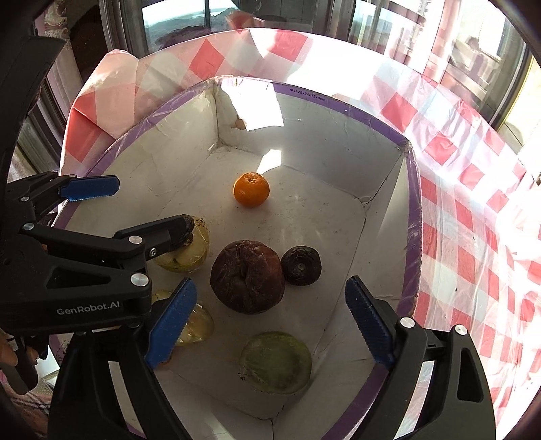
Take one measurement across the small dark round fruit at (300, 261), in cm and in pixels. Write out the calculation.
Actual size ≈ 4.0 cm
Edges: (297, 246), (305, 285)
Apparent size = √((305 - 297)² + (285 - 246)²) = 40 px
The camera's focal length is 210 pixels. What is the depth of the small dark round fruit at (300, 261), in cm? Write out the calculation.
Depth = focal length · actual size / apparent size = 210 · 4.0 / 40 = 21.0 cm
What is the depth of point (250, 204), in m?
0.241
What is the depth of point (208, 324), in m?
0.179
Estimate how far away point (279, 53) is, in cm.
26.3
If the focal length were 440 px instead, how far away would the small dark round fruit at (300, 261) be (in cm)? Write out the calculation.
Depth = focal length · actual size / apparent size = 440 · 4.0 / 40 = 44.0 cm
